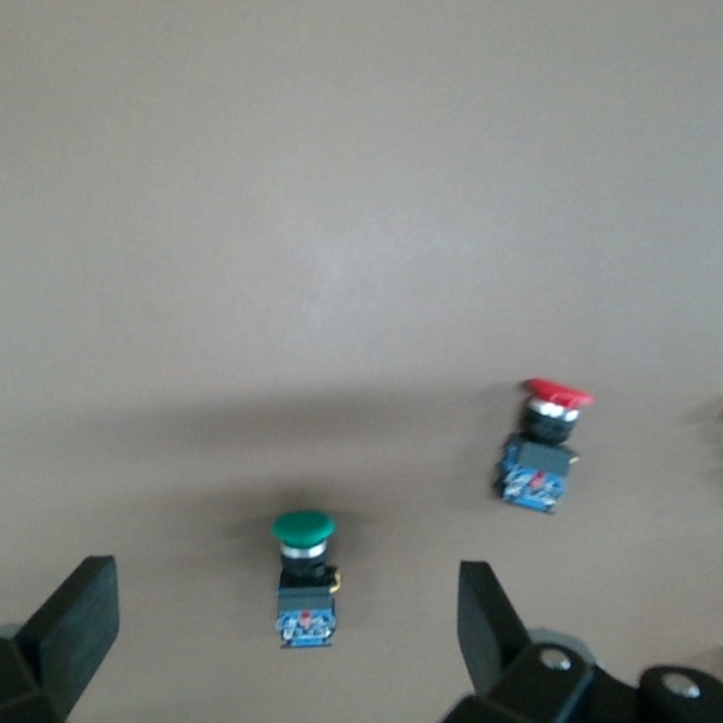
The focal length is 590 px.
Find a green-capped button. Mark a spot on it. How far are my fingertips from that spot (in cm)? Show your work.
Where the fingertips would meet: at (293, 576), depth ≈ 16.4 cm
Green-capped button: at (306, 527), depth ≈ 36.3 cm
Forward = object depth - fingertip depth = 36.3 - 16.4 = 19.9 cm
Right of the fingertips ≈ -0.5 cm
Down from the fingertips ≈ 4.2 cm
Straight-line distance = sqrt(forward^2 + right^2 + down^2) = sqrt(19.9^2 + (-0.5)^2 + 4.2^2) = 20.3 cm
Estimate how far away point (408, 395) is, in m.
0.377
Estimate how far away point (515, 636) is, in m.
0.115
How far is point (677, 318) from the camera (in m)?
0.374
